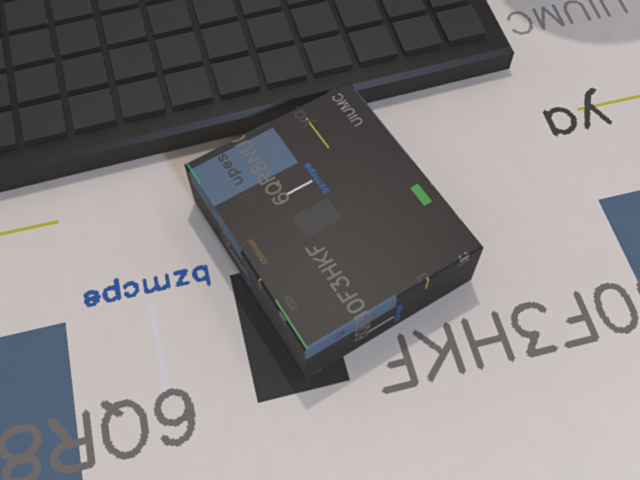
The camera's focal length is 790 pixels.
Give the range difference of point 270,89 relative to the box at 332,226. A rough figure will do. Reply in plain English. The depth of point 270,89 exceeds that of the box at 332,226 by 4 centimeters.
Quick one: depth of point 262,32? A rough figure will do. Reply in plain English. Seen from the camera, point 262,32 lies at a depth of 32 centimeters.
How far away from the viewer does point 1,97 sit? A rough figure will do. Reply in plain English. The range from the camera to point 1,97 is 31 centimeters.
